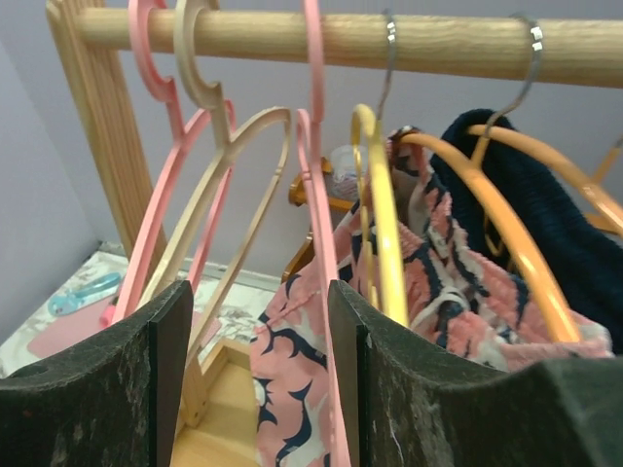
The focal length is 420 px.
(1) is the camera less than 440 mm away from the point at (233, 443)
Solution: no
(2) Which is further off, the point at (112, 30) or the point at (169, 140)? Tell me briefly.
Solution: It would be the point at (169, 140).
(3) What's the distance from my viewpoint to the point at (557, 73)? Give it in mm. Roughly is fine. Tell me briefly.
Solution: About 208 mm from the camera.
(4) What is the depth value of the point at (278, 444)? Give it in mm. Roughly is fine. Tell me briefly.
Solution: 570 mm or so.
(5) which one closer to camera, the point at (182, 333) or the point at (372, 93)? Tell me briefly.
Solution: That's the point at (182, 333).
